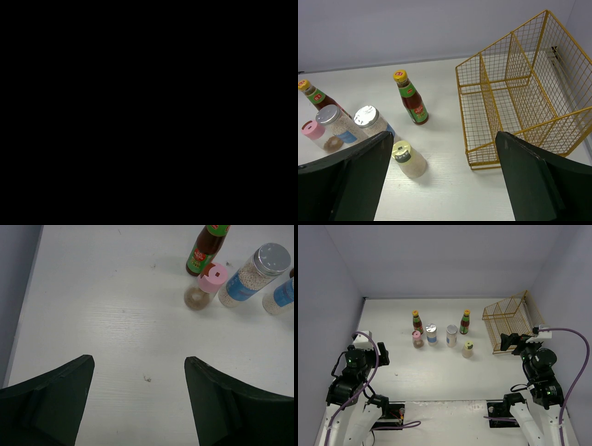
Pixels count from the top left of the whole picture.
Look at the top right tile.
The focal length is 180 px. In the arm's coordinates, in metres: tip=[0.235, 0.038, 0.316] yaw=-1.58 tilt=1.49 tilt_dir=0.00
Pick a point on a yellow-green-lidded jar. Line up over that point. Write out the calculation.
Yellow-green-lidded jar: at (408, 159)
Spot straight below the gripper: (470, 203)
Gap right in the picture ≈ -0.119 m
Gap up in the picture ≈ 0.075 m
Picture right, in the arm's axes = (cos(yaw), sin(yaw)) = (cos(-1.58), sin(-1.58)) = (-0.009, -1.000)
Picture up, in the arm's axes = (-sin(yaw), cos(yaw)) = (1.000, -0.009)
Move = gap right × picture right + gap up × picture up = -0.119 × (-0.009, -1.000) + 0.075 × (1.000, -0.009) = (0.076, 0.118) m
Goal = tip + move = (0.235, 0.038) + (0.076, 0.118) = (0.311, 0.156) m
Distance to move = √(0.076² + 0.118²) = 0.140 m
Lined up before the move (within 0.02 m)? 0.140 ≥ 0.02, so no
